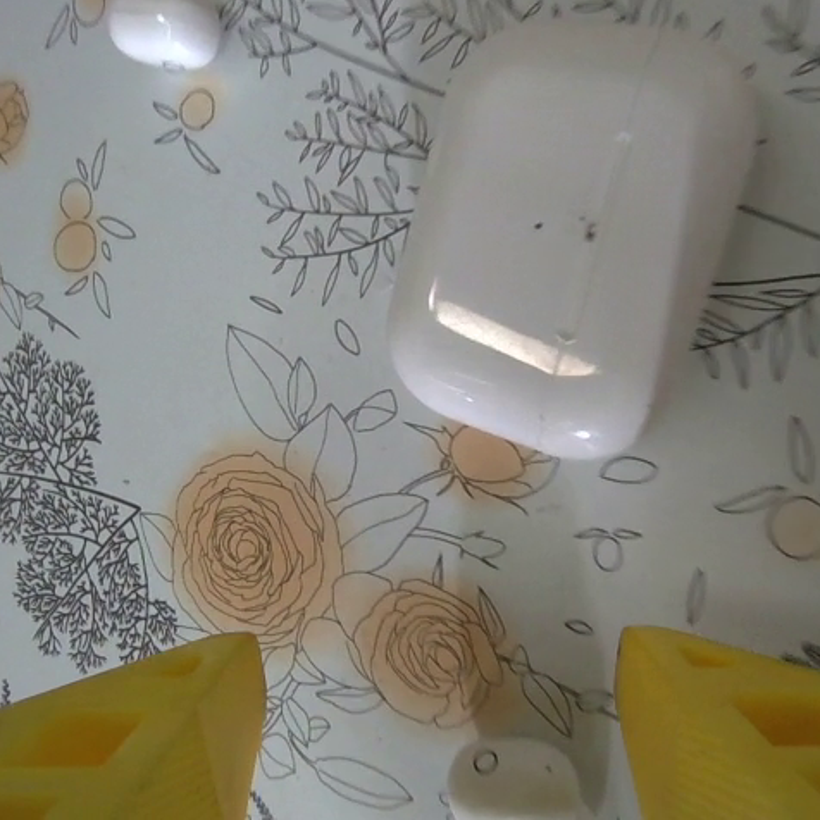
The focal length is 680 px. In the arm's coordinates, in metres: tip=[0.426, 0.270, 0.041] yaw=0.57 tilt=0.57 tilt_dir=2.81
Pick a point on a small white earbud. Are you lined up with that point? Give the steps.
Small white earbud: at (510, 789)
Where the gripper would land: (491, 610)
Gap right in the picture ≈ 0.006 m
Gap up in the picture ≈ -0.024 m
Picture right, in the arm's axes = (cos(yaw), sin(yaw)) = (cos(0.57), sin(0.57)) = (0.842, 0.540)
Picture up, in the arm's axes = (-sin(yaw), cos(yaw)) = (-0.540, 0.842)
Move = gap right * picture right + gap up * picture up = 0.006 * (0.842, 0.540) + (-0.024) * (-0.540, 0.842) = (0.018, -0.017) m
Goal = tip + move = (0.426, 0.270) + (0.018, -0.017) = (0.444, 0.253) m
Length of the move = sqrt(0.018^2 + (-0.017)^2) = 0.025 m
Lined up (within 0.02 m)? 0.025 >= 0.02, so no
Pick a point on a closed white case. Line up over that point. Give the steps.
Closed white case: at (574, 236)
Where the gripper would land: (491, 610)
Gap right in the picture ≈ 0.019 m
Gap up in the picture ≈ 0.058 m
Picture right, in the arm's axes = (cos(yaw), sin(yaw)) = (cos(0.57), sin(0.57)) = (0.842, 0.540)
Picture up, in the arm's axes = (-sin(yaw), cos(yaw)) = (-0.540, 0.842)
Move = gap right * picture right + gap up * picture up = 0.019 * (0.842, 0.540) + 0.058 * (-0.540, 0.842) = (-0.015, 0.059) m
Goal = tip + move = (0.426, 0.270) + (-0.015, 0.059) = (0.411, 0.329) m
Length of the move = sqrt((-0.015)^2 + 0.059^2) = 0.061 m
Lined up before the move (within 0.02 m)? 0.061 >= 0.02, so no
